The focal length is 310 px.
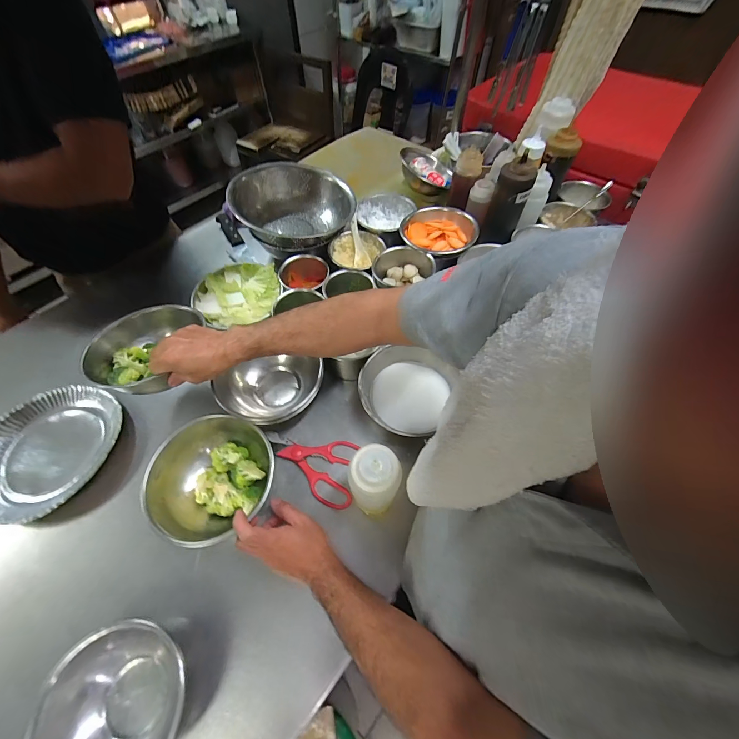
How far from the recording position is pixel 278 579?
17.14 inches

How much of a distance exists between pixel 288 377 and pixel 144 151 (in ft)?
6.667

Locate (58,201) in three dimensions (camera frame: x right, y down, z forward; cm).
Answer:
(-56.0, -30.3, 56.3)

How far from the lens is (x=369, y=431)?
1.782 feet

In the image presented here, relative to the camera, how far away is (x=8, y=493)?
46.8cm

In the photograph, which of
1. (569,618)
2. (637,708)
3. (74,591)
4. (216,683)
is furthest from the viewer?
(74,591)

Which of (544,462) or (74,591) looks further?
(74,591)

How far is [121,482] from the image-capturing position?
503 millimetres

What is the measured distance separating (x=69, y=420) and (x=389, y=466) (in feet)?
1.862

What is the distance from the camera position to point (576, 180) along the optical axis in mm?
768

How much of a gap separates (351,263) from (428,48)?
1.600 m

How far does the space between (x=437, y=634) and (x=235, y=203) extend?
0.762 m

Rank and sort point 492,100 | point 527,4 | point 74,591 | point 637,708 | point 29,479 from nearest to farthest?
point 637,708, point 74,591, point 29,479, point 527,4, point 492,100

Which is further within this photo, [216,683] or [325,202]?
[325,202]

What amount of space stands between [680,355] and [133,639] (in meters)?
0.581

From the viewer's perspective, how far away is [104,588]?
16.82 inches

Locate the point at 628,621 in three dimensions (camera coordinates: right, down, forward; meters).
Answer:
(0.123, 0.120, 0.148)

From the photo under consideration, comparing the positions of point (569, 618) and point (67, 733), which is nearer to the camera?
point (569, 618)

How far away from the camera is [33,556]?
452mm

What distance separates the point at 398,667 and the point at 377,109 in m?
2.474

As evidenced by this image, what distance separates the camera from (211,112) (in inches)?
72.46

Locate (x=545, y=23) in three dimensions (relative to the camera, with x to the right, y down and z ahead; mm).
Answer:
(368, -724, 653)

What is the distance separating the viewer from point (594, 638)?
15.7cm
